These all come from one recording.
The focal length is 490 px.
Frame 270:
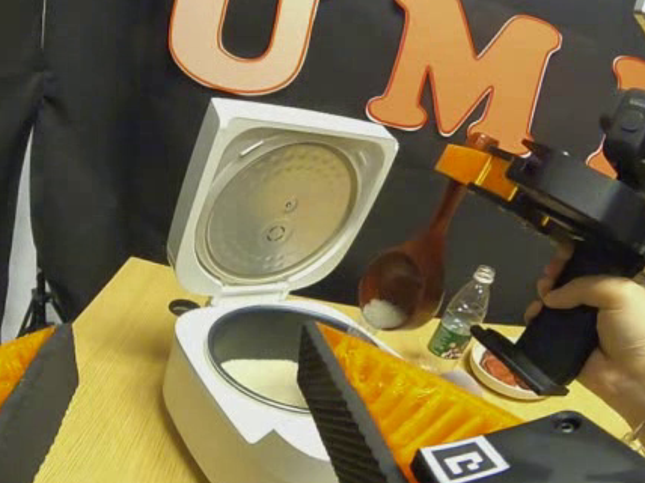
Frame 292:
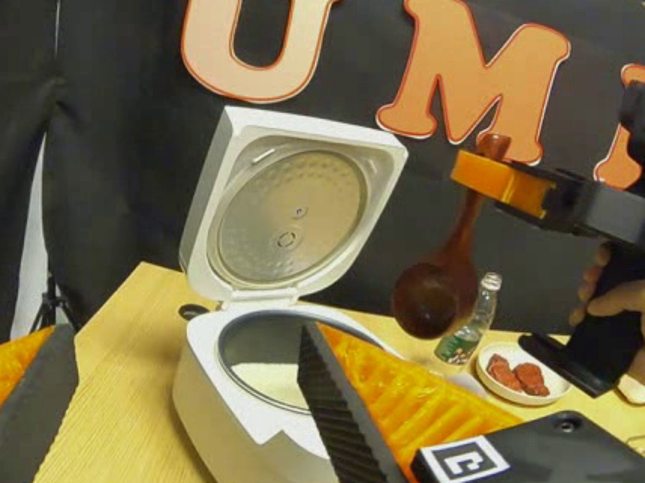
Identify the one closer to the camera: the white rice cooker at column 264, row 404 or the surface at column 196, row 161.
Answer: The white rice cooker at column 264, row 404 is nearer.
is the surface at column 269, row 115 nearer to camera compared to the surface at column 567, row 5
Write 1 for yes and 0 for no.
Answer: 1
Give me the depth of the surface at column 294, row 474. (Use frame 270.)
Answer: The surface at column 294, row 474 sits about 343 millimetres away.
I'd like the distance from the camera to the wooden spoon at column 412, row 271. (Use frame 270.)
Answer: 441 millimetres from the camera.
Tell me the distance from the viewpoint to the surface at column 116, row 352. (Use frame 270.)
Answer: The surface at column 116, row 352 sits about 628 millimetres away.
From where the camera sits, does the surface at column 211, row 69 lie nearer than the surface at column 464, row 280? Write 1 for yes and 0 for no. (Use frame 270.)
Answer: 1
